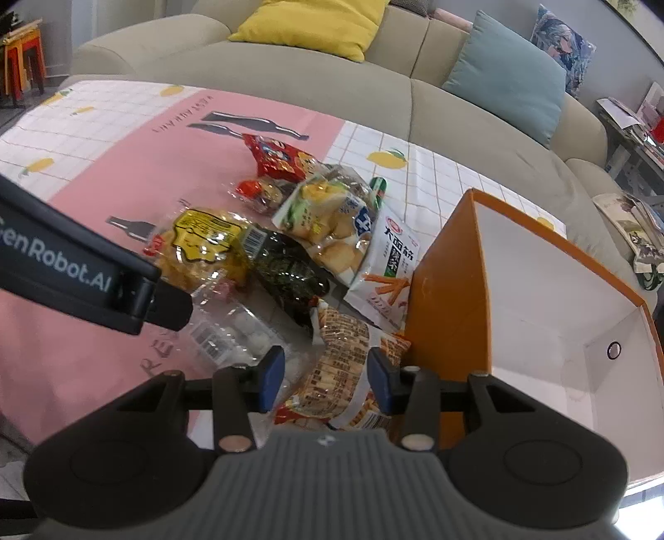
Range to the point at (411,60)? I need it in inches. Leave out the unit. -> 36
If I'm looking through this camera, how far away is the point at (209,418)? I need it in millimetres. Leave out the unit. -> 182
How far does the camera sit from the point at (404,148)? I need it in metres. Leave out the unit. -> 0.49
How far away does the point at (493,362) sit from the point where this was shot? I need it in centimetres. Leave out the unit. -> 26
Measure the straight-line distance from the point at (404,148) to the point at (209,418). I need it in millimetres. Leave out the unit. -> 489
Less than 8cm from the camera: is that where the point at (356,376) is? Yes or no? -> No
